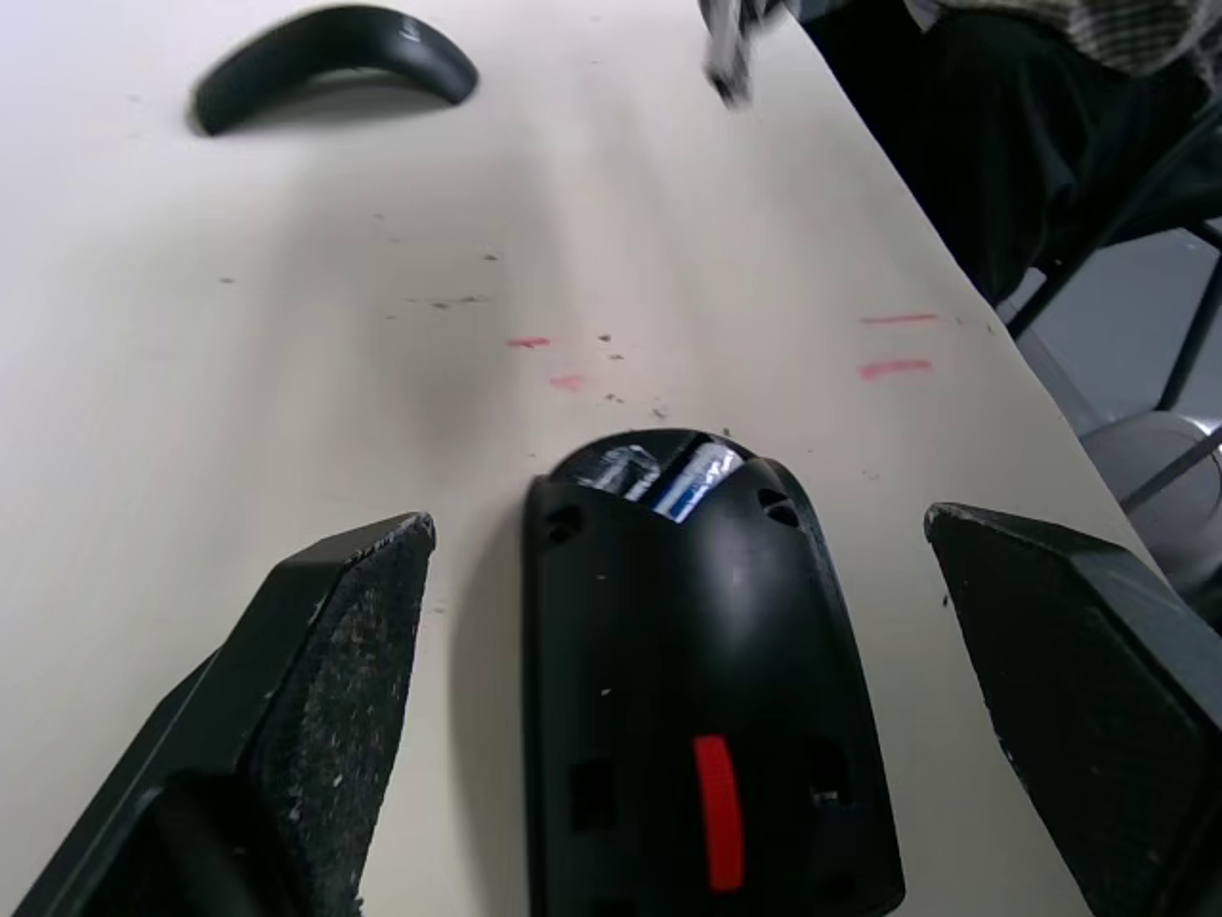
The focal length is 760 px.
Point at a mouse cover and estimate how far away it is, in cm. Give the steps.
Position in the image: (335, 60)
Opposite edges: (198, 80), (458, 47)
Apparent span = √((458 - 198)² + (80 - 47)²) = 262 px
True span ≈ 10.3 cm
Distance from the camera = focal length · true span / apparent span = 760 · 10.3 / 262 = 29.9 cm
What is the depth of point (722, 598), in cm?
12.9
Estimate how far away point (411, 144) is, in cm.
28.0
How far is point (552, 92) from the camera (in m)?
0.304
